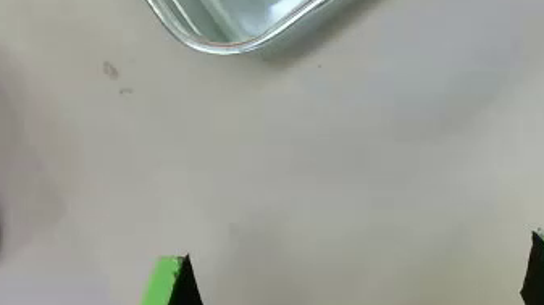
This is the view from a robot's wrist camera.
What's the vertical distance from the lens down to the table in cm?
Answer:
23.7 cm.
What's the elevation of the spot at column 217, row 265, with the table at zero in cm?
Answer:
0.0 cm.
